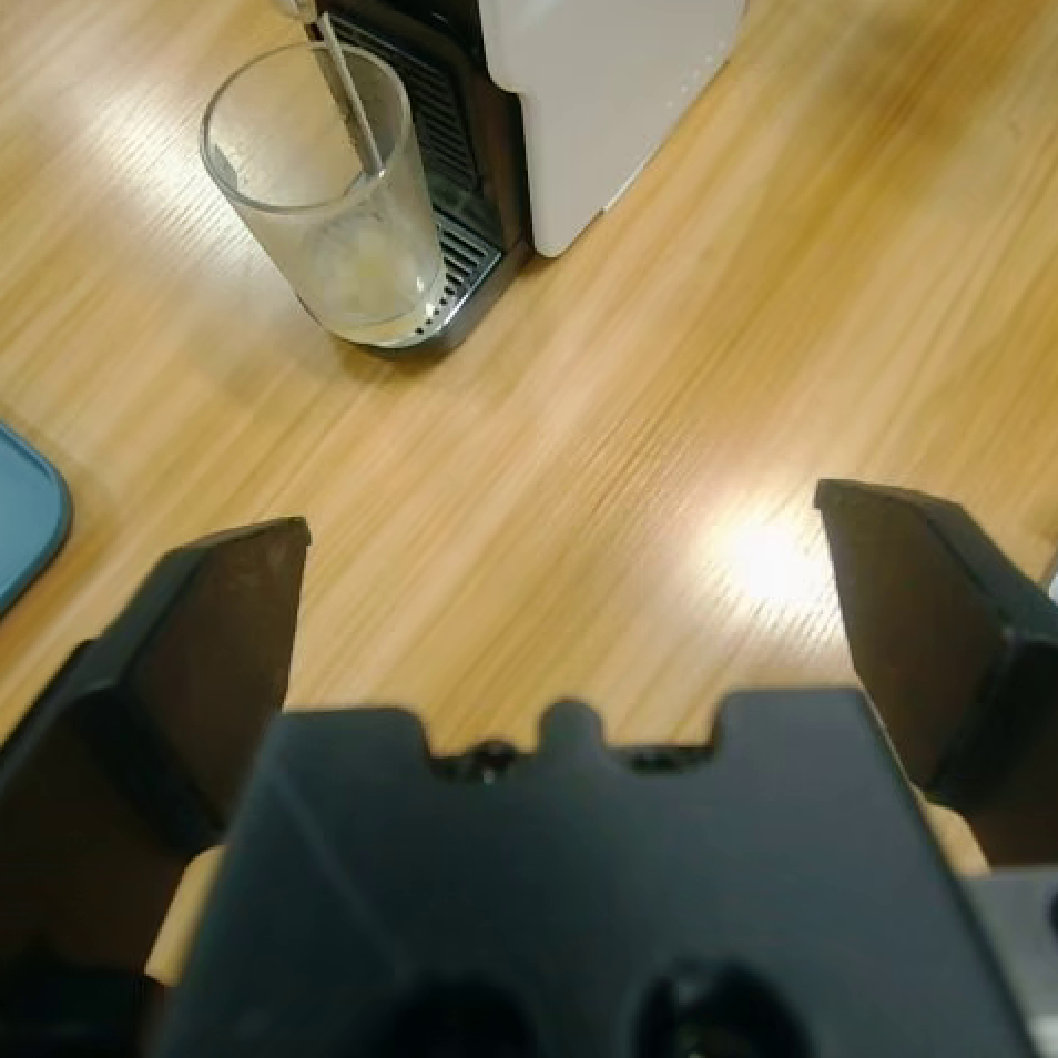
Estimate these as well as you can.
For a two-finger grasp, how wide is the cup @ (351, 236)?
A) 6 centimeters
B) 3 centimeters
A
